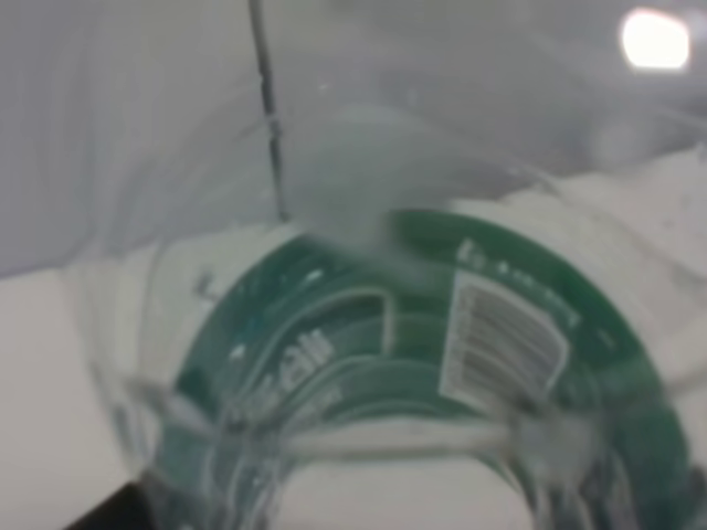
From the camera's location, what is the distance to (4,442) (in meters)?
0.185

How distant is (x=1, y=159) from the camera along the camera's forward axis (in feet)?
0.890

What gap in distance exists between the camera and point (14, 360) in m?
0.218

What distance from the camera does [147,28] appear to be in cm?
27.6

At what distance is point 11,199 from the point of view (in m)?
0.277

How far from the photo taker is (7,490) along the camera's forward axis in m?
0.171
